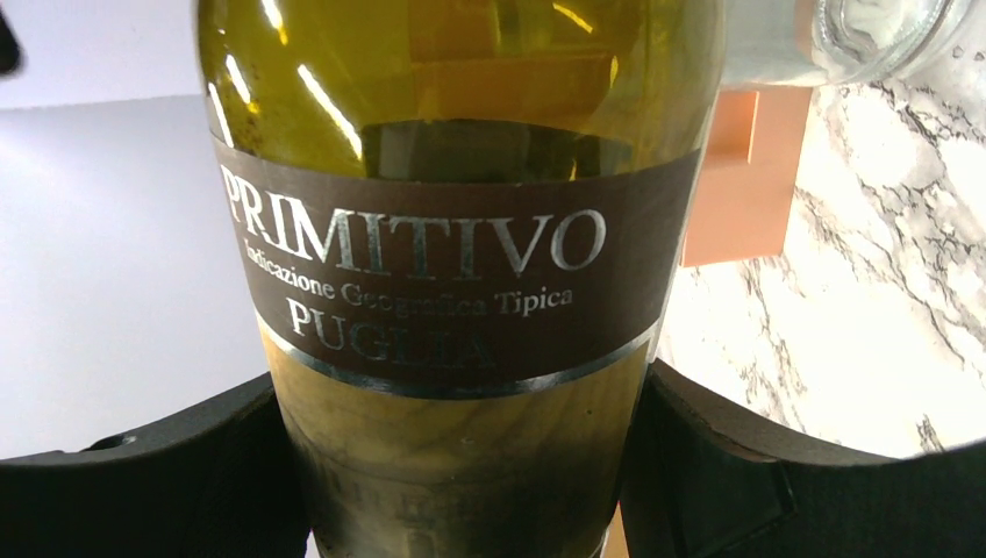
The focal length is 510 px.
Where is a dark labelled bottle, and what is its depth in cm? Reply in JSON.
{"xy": [461, 138], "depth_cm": 5.2}
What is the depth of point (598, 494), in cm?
9.3
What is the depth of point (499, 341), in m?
0.062
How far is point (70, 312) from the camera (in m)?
0.633
